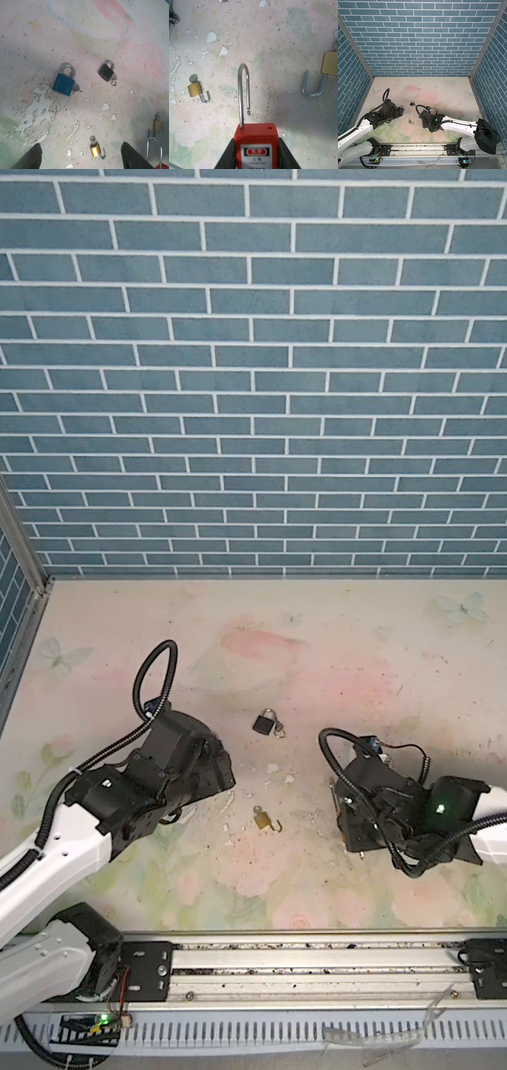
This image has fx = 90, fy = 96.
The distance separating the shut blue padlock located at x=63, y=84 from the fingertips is 12 cm.
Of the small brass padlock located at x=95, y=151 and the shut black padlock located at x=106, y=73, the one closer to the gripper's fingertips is the small brass padlock.
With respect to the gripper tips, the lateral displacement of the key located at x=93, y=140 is 3 cm to the right.
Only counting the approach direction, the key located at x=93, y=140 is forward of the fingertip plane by 9 cm.
